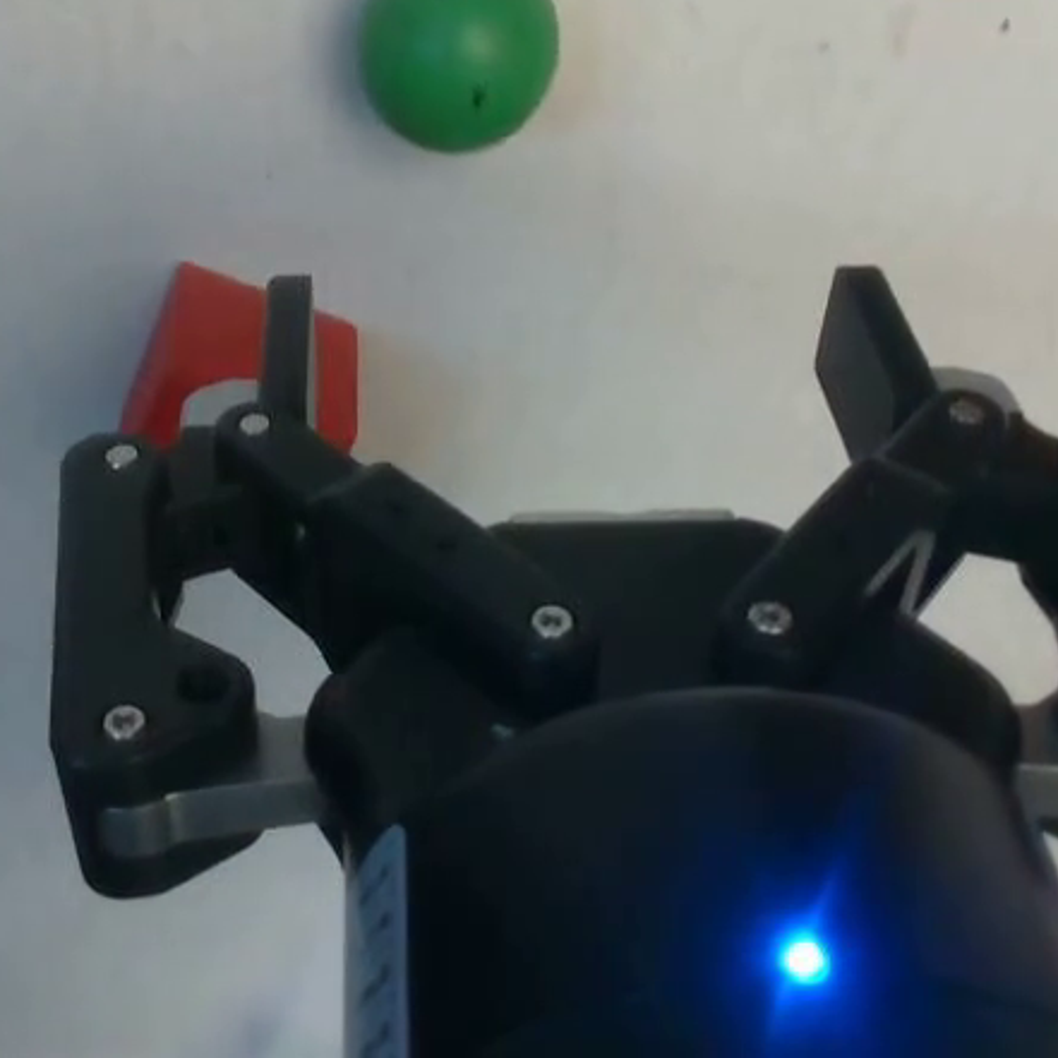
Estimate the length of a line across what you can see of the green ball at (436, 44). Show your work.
Physical span ≈ 4.3 cm
Edge pixels: (356, 44), (557, 44)
Span in pixels = 557 - 356 = 201 px
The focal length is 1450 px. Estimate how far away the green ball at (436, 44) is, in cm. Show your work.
Depth = focal length · physical span / span in pixels = 1450 · 4.3 / 201 = 31.0 cm
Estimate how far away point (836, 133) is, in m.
0.357
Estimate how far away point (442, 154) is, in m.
0.359
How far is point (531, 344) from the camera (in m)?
0.393
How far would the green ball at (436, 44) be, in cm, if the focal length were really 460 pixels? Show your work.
Depth = focal length · physical span / span in pixels = 460 · 4.3 / 201 = 9.8 cm
